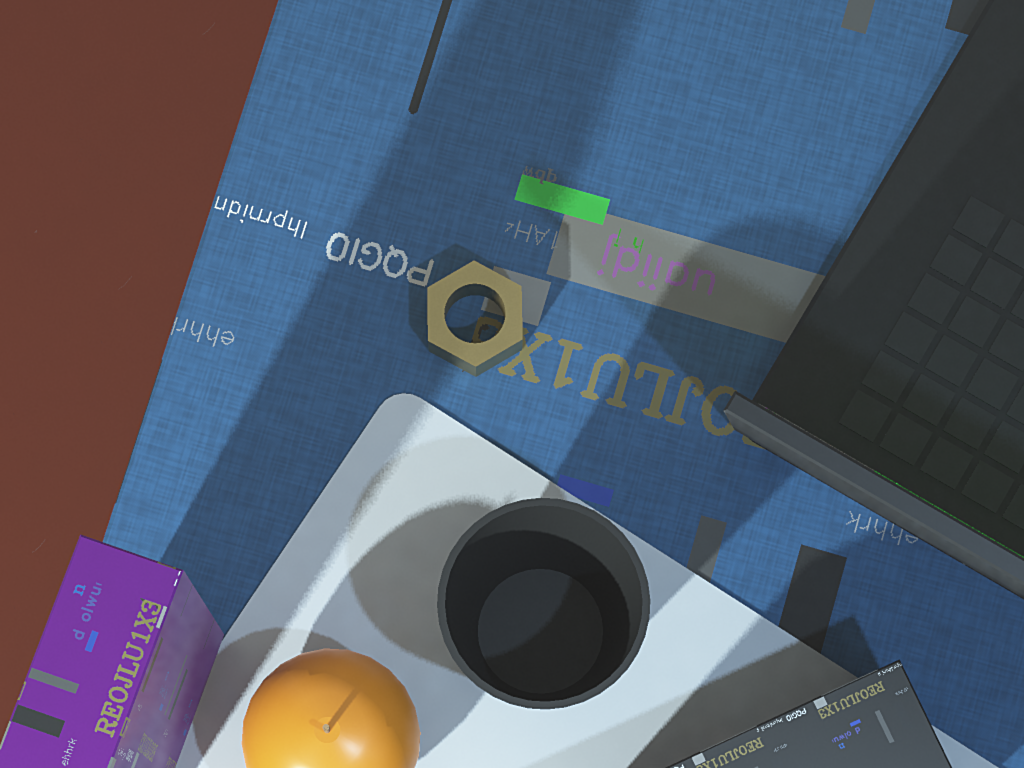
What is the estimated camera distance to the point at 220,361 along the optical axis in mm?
1310

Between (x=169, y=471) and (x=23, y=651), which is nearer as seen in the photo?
(x=169, y=471)

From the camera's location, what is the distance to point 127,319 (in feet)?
6.94

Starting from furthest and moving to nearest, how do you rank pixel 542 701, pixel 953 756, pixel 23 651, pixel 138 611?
pixel 23 651 > pixel 953 756 > pixel 542 701 > pixel 138 611

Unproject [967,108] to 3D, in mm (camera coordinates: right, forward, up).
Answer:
(189, 1322, 114)

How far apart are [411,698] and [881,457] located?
214 millimetres

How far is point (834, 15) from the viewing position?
1.34m

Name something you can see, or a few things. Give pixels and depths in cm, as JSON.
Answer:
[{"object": "cup", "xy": [543, 603], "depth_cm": 128.4}]

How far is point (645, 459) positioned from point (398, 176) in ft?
0.52

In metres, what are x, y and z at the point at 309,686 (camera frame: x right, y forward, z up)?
(-0.078, 1.221, -0.116)

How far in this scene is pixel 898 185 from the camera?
131.5 centimetres

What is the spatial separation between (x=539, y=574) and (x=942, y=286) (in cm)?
20.4

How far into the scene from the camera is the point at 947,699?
1.28 meters

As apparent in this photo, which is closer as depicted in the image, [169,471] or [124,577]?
[124,577]

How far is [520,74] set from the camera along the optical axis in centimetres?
133.6

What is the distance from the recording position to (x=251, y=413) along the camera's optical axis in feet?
4.28

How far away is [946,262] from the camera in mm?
1307

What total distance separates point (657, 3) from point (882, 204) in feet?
0.42
